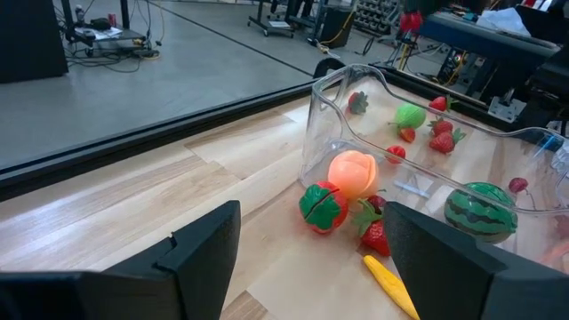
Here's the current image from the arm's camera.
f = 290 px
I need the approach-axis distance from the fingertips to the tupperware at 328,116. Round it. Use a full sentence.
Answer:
Moving straight along its axis, the tool tip reaches the level of the tupperware at 328,116 after 18 centimeters.
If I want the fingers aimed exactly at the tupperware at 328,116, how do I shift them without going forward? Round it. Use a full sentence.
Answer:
For a straight-on approach to the tupperware at 328,116, shift the end effector 3 centimeters right and 0 centimeters up.
